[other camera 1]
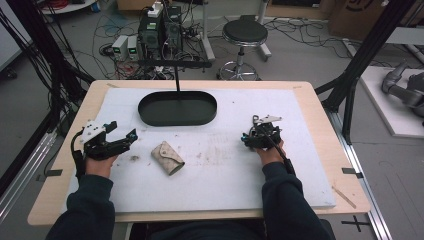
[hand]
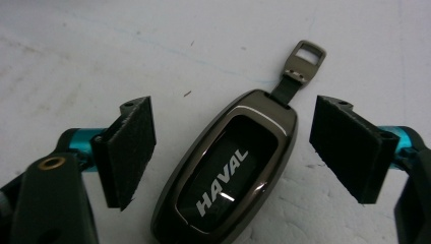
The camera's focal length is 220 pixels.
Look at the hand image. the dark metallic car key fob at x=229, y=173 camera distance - 9.6 cm
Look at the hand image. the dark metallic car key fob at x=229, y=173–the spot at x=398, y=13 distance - 21.8 cm
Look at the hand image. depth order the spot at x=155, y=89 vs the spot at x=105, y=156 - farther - The spot at x=155, y=89
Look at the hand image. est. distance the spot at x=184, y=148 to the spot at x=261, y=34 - 10.5 cm
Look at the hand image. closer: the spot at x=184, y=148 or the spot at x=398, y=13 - The spot at x=184, y=148
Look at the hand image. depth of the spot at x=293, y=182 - 11.2 cm
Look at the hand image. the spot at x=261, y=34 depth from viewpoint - 16.2 cm
